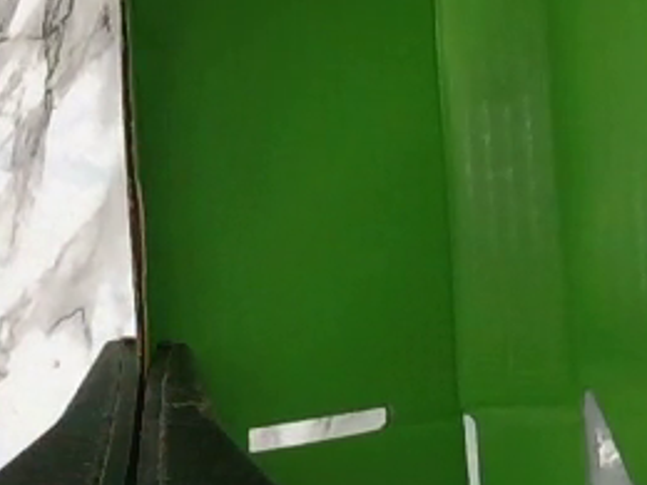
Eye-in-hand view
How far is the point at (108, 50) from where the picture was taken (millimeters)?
272 mm
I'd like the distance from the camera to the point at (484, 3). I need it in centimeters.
20.0 cm
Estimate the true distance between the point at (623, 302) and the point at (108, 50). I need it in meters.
0.156 m
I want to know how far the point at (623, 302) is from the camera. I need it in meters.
0.194 m
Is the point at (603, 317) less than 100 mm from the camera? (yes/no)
no
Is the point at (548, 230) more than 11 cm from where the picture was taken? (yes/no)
yes
